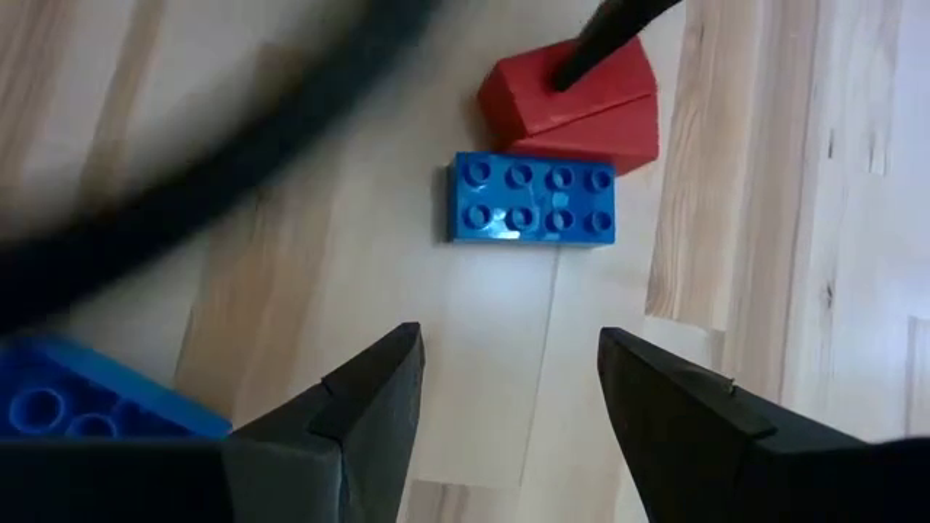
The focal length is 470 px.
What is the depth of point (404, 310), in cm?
18.4
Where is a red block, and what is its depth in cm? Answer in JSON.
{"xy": [573, 125], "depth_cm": 17.7}
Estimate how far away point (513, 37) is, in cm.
20.5
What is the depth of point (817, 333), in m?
0.23
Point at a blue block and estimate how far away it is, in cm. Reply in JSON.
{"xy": [525, 201], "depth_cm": 17.9}
